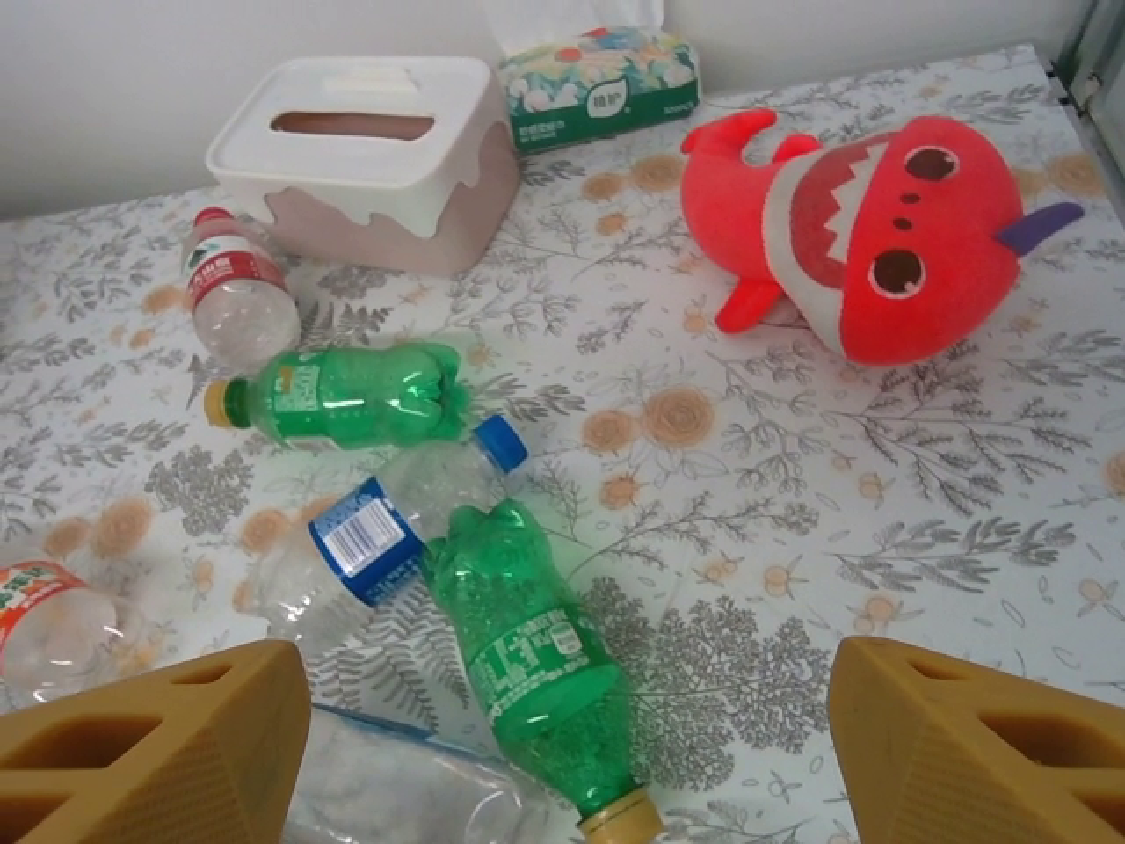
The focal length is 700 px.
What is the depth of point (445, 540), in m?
0.338
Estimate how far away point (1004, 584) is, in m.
0.314
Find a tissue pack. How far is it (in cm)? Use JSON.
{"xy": [598, 71], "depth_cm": 47.4}
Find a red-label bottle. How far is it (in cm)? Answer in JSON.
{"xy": [239, 291], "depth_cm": 42.6}
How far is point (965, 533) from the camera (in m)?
0.329
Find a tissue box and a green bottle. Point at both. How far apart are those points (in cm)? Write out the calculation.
Tissue box: pixel (370, 150), depth ≈ 44.2 cm
Green bottle: pixel (528, 662), depth ≈ 28.3 cm
Difference across the image ≈ 29.3 cm
Depth difference = 44.2 - 28.3 = 15.9 cm
Total distance = √(difference across the image² + depth difference²) = √(29.3² + 15.9²) = 33.3 cm
